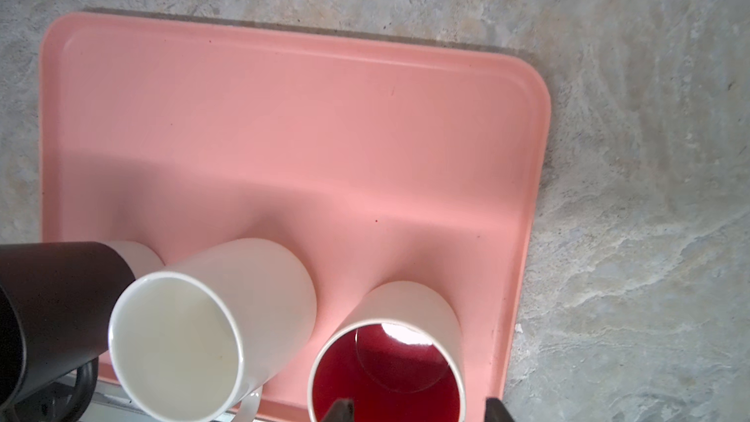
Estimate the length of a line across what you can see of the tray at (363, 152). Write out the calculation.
Actual span ≈ 38.5 cm
Opposite edges: (42, 184), (523, 264)
Span in pixels = √((523 - 42)² + (264 - 184)²) = 488 px
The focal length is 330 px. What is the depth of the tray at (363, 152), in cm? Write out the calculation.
Distance from the camera = focal length × actual span / span in pixels = 330 × 38.5 / 488 = 26.0 cm
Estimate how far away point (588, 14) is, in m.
0.218
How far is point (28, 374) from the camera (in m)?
0.178
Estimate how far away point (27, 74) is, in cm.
27.4
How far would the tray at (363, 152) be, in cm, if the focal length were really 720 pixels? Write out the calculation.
Distance from the camera = focal length × actual span / span in pixels = 720 × 38.5 / 488 = 56.8 cm
